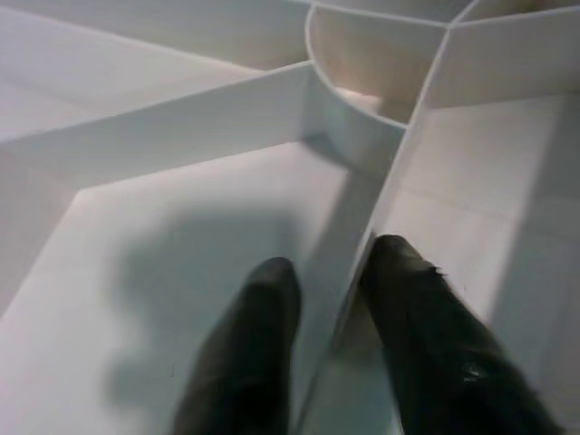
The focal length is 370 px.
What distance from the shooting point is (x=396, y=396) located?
75mm

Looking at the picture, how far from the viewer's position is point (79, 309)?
0.14m

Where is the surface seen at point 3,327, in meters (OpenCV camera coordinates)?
(-0.114, 0.043, 0.144)

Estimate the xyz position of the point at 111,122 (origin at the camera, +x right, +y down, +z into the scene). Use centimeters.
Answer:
(-6.8, -3.5, 13.7)

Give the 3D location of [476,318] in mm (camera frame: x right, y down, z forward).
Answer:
(32, 18, 64)

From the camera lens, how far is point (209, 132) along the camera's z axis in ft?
0.45

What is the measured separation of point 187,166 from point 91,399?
3.54 inches

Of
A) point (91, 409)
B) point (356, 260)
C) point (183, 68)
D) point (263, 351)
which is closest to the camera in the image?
point (263, 351)

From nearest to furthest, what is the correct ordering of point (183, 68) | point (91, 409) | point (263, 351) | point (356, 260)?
point (263, 351)
point (356, 260)
point (91, 409)
point (183, 68)

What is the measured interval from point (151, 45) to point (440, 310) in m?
0.18

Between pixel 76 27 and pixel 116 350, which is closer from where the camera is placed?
pixel 116 350

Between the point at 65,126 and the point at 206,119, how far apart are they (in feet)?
0.18

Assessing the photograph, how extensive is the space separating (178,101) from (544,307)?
0.13 metres

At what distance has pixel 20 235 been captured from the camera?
15.3cm

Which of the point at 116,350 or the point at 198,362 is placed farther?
the point at 116,350

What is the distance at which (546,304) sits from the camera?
0.09 m

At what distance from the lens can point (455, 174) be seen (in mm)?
113

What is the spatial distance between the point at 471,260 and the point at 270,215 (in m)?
0.07

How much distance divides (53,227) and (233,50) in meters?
0.11

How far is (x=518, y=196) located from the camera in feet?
0.35

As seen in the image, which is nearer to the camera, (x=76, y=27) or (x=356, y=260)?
(x=356, y=260)

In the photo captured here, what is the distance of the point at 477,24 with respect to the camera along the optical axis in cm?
9.1

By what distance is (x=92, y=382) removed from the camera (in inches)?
4.86
